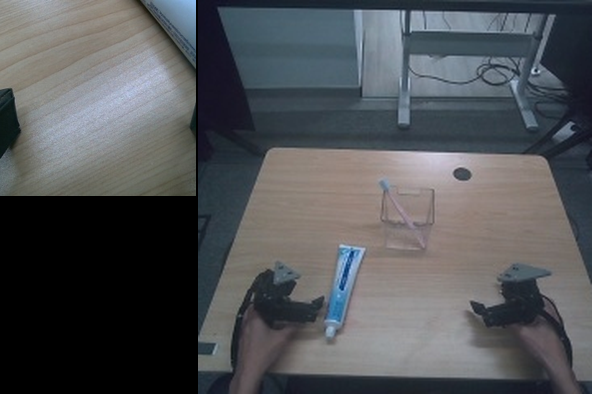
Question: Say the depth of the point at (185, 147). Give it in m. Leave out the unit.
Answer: 0.097

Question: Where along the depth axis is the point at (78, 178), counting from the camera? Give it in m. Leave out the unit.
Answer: 0.089

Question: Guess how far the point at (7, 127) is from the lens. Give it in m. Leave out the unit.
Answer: 0.076

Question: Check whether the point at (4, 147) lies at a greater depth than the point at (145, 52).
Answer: No

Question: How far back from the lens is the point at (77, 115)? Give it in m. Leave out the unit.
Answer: 0.101

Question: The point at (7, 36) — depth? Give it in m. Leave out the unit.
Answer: 0.120

